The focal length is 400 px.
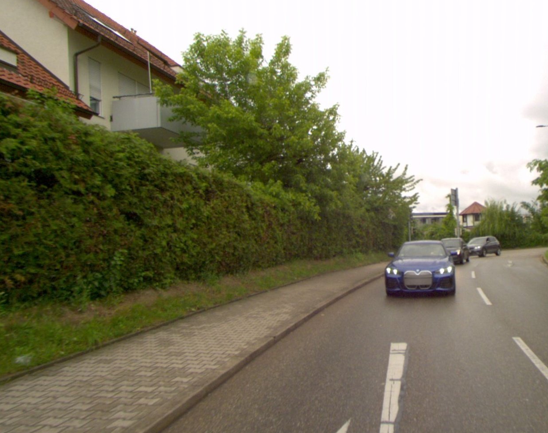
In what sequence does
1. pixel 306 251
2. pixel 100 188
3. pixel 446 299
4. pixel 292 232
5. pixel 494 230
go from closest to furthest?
pixel 100 188 → pixel 446 299 → pixel 292 232 → pixel 306 251 → pixel 494 230

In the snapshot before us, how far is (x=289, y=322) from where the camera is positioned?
786 centimetres

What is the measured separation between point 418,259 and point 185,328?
6.30 meters

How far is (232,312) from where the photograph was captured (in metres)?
9.21

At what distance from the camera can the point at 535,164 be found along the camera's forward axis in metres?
14.8

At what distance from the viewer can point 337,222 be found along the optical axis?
801 inches

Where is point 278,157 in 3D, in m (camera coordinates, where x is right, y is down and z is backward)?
(0.34, -2.20, -15.99)

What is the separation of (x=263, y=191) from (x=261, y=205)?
4.26ft

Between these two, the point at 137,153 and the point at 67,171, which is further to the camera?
the point at 137,153

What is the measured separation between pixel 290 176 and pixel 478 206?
5284 centimetres

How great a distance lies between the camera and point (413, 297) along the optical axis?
10141 millimetres

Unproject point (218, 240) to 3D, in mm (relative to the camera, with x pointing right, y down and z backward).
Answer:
(-1172, 597, -10382)

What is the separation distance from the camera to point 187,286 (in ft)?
32.5

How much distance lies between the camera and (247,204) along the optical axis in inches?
470

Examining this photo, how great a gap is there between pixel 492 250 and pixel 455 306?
926 inches

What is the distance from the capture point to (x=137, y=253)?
26.9ft

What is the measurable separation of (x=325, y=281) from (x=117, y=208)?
8.76 metres

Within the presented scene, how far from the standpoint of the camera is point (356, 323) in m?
7.73

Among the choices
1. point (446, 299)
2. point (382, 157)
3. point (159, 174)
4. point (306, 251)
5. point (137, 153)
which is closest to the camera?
point (137, 153)

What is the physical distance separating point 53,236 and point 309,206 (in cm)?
1000

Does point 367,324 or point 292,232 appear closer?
point 367,324

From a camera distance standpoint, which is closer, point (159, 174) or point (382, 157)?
point (159, 174)

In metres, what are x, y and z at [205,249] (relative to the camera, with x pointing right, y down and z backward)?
(-1.41, 0.78, -10.04)
